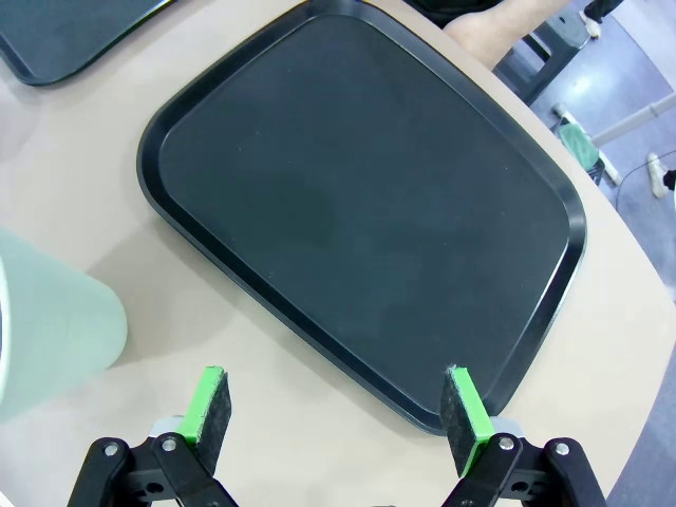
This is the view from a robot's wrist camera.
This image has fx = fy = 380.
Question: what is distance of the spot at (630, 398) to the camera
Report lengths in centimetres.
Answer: I'd say 32.2 centimetres.

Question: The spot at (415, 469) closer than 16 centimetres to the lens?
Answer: No.

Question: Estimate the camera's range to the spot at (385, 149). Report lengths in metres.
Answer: 0.292 metres.

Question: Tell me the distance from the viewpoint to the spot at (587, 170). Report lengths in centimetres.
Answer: Looks like 132.8 centimetres.

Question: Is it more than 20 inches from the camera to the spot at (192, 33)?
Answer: No.

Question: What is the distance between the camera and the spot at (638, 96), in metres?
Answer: I'd say 1.689 metres.

